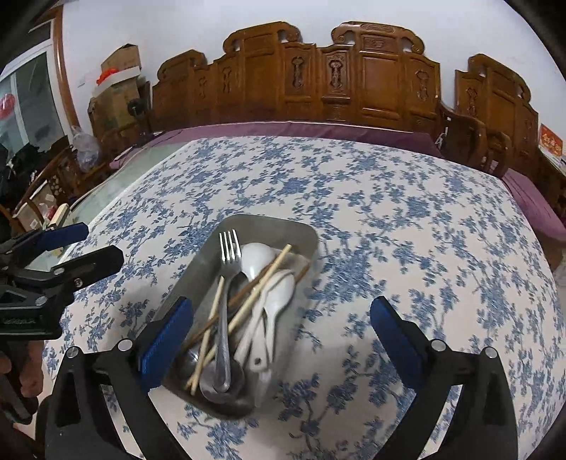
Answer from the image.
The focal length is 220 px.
(1) Which one's further back, pixel (413, 132) or pixel (228, 121)?
Solution: Pixel (228, 121)
(2) Say the depth of pixel (155, 265). Answer in centimeters.
Solution: Approximately 29.1 cm
(3) In this picture, how far from the camera is pixel (356, 102)? Answer in centimeters.
Solution: Approximately 96.2 cm
(4) Calculate the distance from pixel (413, 132) to pixel (155, 265). Answer in centimeters.
Solution: Approximately 124.0 cm
(5) Judging from the image, how far is pixel (162, 81) from pixel (169, 151)? Answer in centimeters.
Solution: Approximately 128.9 cm
(6) Work out how much farther pixel (162, 81) lies from the camera than pixel (169, 151) does. Answer in centimeters.
Solution: Approximately 57.7 cm
(7) the camera and pixel (138, 154) more than 30 cm apart?
Solution: Yes
